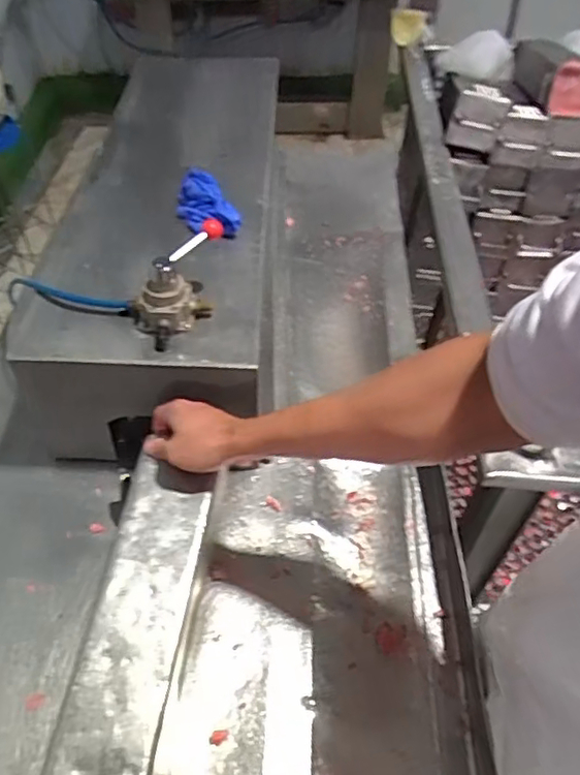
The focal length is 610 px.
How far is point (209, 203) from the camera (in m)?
0.845
